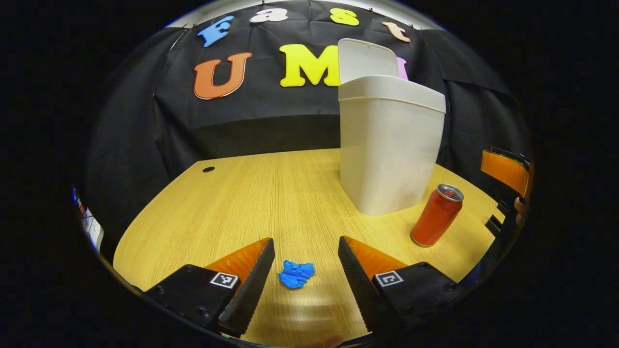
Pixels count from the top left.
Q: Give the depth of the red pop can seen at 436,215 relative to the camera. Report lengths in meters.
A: It's about 0.146 m away.
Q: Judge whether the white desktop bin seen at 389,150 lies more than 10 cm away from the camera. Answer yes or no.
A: yes
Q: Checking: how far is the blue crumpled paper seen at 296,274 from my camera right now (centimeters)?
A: Maybe 14.9 cm.
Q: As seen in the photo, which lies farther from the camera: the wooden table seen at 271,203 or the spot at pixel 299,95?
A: The spot at pixel 299,95 is further.
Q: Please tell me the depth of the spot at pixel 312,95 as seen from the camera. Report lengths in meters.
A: About 0.569 m from the camera.
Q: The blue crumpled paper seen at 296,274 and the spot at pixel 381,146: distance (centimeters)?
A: It comes to 22.4 cm.
